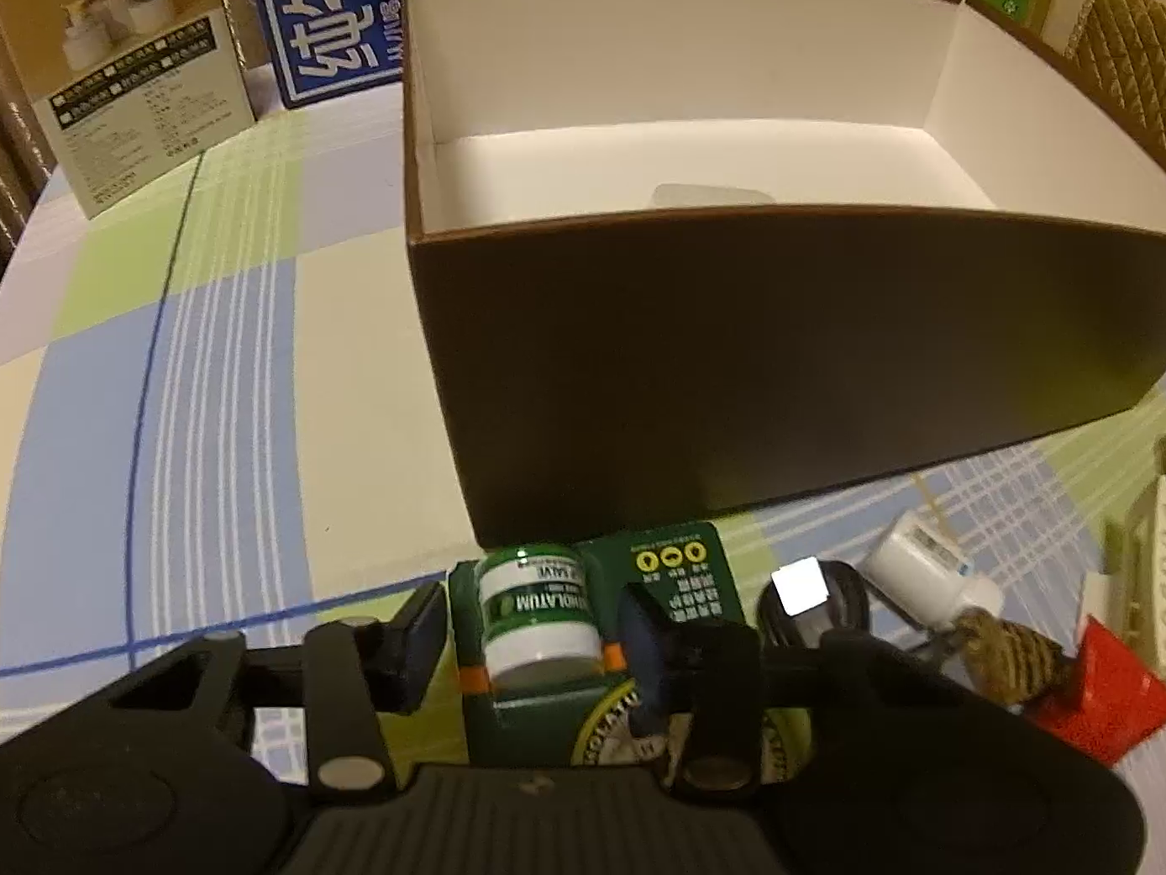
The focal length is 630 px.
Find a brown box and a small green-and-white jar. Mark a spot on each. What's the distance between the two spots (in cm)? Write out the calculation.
Brown box: at (751, 224), depth ~ 9.6 cm
Small green-and-white jar: at (541, 638), depth ~ 15.1 cm
Gap in the image plane ~ 9.2 cm
Depth gap = 15.1 - 9.6 = 5.5 cm
Straight-line distance = sqrt(gap in the image plane**2 + depth gap**2) = sqrt(9.2**2 + 5.5**2) = 10.7 cm
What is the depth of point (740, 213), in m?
0.094
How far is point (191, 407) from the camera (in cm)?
22.5
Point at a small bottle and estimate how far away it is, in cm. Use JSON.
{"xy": [919, 570], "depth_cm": 15.9}
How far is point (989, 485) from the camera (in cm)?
19.8
